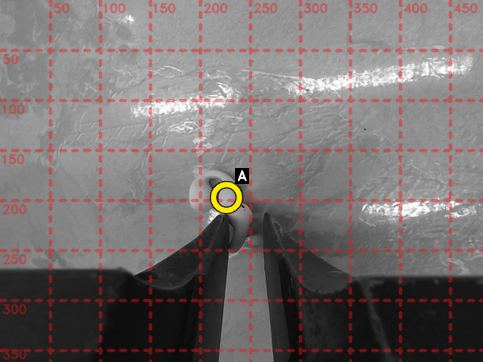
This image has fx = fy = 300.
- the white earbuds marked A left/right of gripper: Left.
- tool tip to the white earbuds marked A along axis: 1.5 centimetres.
